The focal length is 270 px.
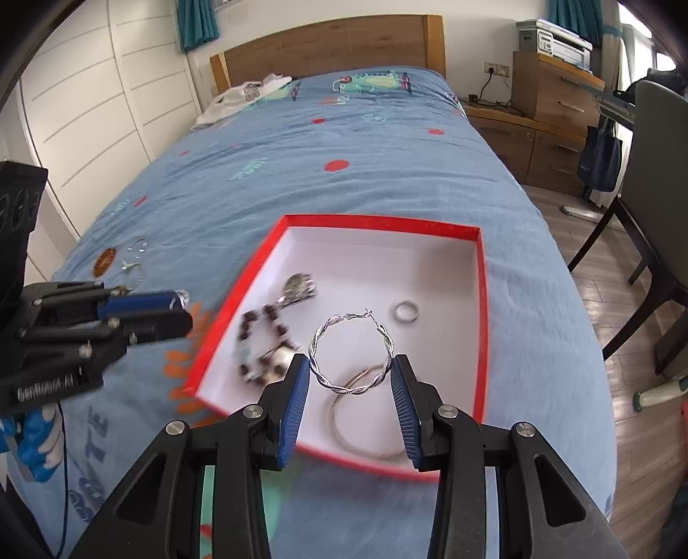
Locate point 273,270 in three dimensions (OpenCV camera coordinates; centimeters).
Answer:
(-8.0, -2.4, 26.8)

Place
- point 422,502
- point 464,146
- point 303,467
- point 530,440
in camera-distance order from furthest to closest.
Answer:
point 464,146 → point 303,467 → point 422,502 → point 530,440

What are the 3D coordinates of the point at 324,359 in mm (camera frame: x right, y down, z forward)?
(-20, 52, 206)

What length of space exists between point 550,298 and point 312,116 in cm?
84.5

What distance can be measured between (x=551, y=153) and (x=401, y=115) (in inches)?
43.48

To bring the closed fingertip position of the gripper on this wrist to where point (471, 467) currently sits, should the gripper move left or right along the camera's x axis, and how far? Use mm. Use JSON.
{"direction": "right", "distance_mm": 30}

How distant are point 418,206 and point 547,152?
1448mm

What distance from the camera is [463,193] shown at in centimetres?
32.7

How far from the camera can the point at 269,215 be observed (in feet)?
1.142

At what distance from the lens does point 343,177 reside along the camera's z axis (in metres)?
0.384

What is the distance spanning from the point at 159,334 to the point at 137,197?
758 mm

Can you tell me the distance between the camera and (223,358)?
0.207 metres

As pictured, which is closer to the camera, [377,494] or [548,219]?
[377,494]

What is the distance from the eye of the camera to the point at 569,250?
2.893 ft

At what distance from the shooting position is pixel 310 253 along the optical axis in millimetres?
283

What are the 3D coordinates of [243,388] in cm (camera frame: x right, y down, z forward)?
(-8.8, 7.8, 19.6)

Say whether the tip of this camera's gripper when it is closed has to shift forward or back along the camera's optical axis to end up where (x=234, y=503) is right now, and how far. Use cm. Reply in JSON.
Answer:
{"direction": "back", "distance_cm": 8.8}

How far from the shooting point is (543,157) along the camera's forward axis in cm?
106.6

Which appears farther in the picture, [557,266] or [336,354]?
[557,266]

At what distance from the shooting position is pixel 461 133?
21.72 inches

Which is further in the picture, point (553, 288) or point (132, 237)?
point (132, 237)

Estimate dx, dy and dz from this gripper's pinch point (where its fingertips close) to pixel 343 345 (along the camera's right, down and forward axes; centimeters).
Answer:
(-0.6, 0.5, 8.2)

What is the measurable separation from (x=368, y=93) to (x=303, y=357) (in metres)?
1.245

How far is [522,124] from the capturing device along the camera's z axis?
3.218ft

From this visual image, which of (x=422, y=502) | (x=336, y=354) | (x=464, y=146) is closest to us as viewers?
(x=422, y=502)

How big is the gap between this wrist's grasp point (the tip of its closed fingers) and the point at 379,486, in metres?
0.088

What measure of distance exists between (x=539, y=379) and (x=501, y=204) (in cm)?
25.1
